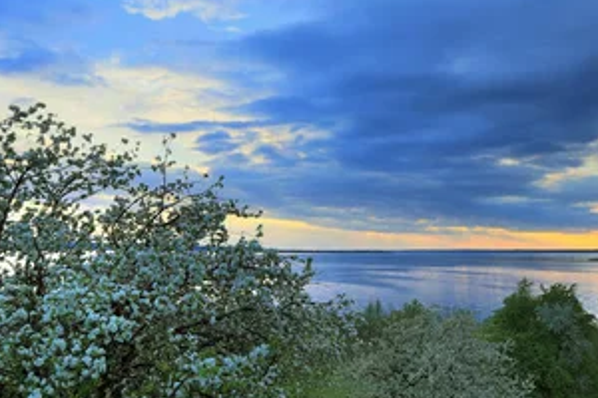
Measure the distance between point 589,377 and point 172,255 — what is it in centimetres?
4506

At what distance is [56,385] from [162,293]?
1.77 metres

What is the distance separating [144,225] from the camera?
11483 mm

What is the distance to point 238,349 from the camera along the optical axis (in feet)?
34.3

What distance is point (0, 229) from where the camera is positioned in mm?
10196

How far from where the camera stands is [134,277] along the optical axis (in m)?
9.36

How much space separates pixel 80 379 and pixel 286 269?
12.0 ft

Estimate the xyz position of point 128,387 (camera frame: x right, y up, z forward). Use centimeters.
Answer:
(-246, -273, 910)

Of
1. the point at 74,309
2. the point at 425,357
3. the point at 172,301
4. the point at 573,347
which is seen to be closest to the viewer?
the point at 74,309

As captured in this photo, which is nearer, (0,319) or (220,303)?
(0,319)

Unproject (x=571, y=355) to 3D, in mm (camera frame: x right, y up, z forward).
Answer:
(20027, -11527, 45015)

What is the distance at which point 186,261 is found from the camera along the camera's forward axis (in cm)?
953

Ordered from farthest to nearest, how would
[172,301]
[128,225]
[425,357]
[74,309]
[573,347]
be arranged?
1. [573,347]
2. [425,357]
3. [128,225]
4. [172,301]
5. [74,309]

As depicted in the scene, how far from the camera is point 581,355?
45.1 metres

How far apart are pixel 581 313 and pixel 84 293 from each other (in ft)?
156

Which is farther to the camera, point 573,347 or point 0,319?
point 573,347

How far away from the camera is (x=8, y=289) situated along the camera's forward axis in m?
8.90

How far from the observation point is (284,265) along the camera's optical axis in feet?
34.7

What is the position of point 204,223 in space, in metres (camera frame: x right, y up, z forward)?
(-1.67, -0.44, 10.98)

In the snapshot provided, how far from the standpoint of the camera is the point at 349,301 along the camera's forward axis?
1142 centimetres

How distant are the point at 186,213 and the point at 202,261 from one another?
5.91 feet

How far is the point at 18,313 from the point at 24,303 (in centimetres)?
97
